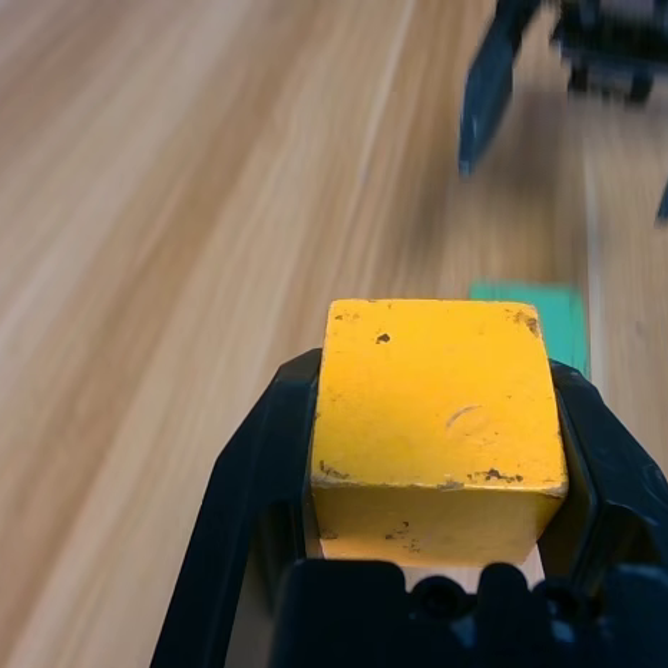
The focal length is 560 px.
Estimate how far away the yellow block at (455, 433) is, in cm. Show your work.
Real size ≈ 4.1 cm
Endpoints: (313, 433), (561, 433)
Size in the image = 561 − 313 = 248 px
Distance from the camera = focal length × real size / size in the image = 560 × 4.1 / 248 = 9.3 cm
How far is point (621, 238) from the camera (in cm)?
32.8
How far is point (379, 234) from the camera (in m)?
0.34
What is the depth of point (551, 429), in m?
0.09
